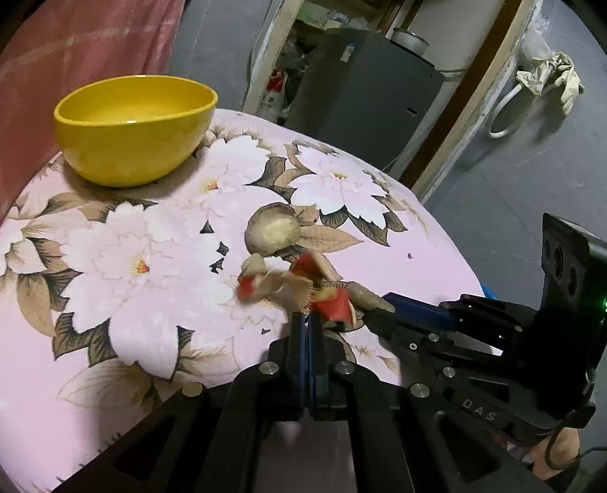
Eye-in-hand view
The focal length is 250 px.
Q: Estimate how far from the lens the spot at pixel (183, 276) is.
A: about 12.3 cm
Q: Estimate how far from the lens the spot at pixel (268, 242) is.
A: about 15.7 cm
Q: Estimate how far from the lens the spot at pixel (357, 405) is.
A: about 5.9 cm
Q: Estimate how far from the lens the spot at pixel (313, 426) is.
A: about 8.6 cm
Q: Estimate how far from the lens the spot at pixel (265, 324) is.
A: about 12.3 cm
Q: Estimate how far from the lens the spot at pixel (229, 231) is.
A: about 16.0 cm
